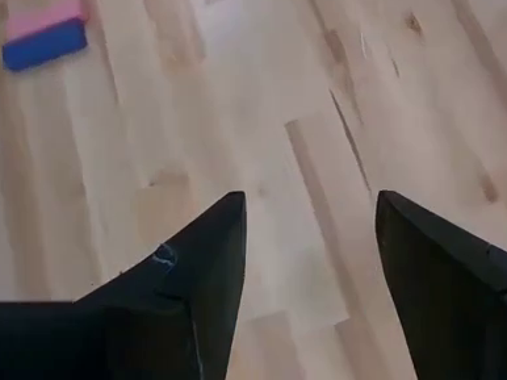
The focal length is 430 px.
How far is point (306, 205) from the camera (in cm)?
32.8
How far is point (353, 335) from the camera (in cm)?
30.1
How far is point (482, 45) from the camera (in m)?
0.338
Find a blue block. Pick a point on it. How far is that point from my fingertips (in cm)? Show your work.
Where the fingertips would meet: pixel (321, 213), depth: about 10.9 cm
Blue block: pixel (53, 44), depth: about 38.5 cm
Ahead = object depth - fingertip depth = 38.5 - 10.9 = 27.6 cm
Right of the fingertips: about -21.6 cm
Down from the fingertips: about -10.6 cm
Straight-line distance = sqrt(ahead^2 + right^2 + down^2) = sqrt(27.6^2 + (-21.6)^2 + (-10.6)^2) = 36.6 cm
